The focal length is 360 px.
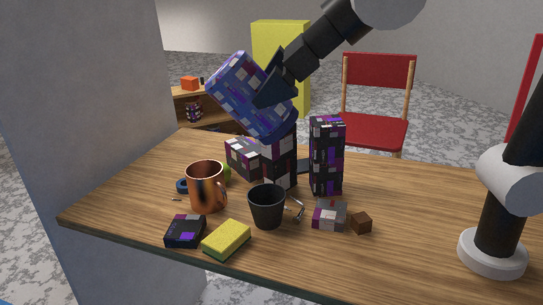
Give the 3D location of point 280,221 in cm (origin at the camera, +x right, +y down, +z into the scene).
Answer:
(2.1, 15.5, 82.0)

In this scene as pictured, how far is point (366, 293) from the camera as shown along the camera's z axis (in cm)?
65.2

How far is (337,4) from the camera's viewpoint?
0.452m

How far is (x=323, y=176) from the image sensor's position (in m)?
0.882

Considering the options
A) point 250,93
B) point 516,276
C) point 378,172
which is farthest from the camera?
point 378,172

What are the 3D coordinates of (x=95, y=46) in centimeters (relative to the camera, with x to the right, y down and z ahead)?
(-46.6, -28.1, 96.0)

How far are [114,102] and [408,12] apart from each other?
873 mm

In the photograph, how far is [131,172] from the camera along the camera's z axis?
105.9 centimetres

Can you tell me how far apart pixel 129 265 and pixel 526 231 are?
44.41 inches

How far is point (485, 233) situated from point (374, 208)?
24.8 cm

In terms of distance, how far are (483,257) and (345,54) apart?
1710 mm

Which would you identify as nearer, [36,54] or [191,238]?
[191,238]

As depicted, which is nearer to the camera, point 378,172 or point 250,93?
point 250,93

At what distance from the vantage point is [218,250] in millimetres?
720

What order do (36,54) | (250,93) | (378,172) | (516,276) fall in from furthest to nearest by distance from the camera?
(378,172) > (36,54) > (516,276) > (250,93)

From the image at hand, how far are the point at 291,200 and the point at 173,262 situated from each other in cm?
77.4

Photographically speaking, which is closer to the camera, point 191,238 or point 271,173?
point 191,238

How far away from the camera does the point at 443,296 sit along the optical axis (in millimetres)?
639

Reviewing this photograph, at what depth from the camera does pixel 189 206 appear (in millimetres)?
905

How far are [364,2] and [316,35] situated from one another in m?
0.076

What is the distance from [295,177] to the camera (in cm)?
94.9

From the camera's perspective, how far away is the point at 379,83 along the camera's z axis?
2.182m

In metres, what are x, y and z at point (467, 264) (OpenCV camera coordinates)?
(0.372, 0.213, 0.687)
